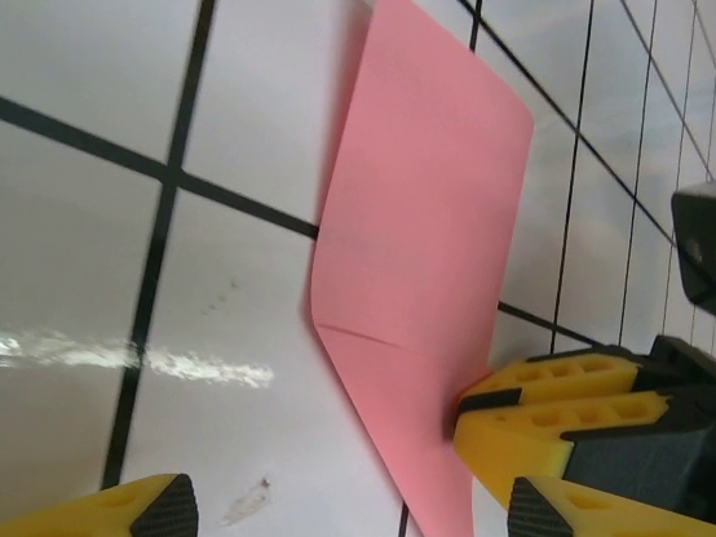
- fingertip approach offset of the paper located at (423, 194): 0.099 metres
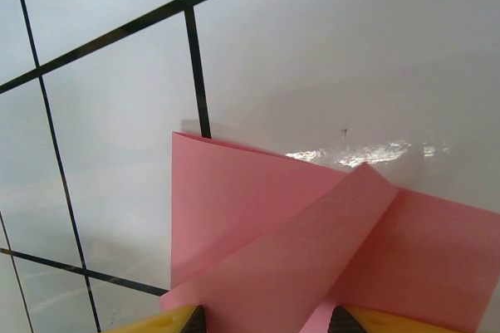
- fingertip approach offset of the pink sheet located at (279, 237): 0.011 metres
